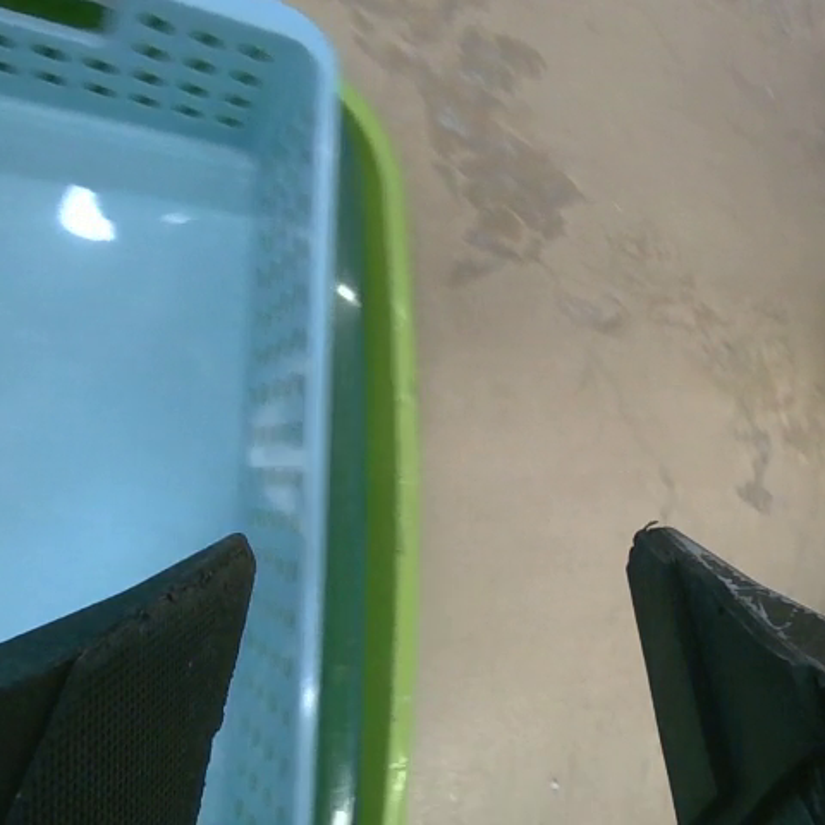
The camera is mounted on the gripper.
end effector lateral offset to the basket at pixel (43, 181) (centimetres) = left 15.7
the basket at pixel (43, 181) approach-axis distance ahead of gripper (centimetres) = 16.4
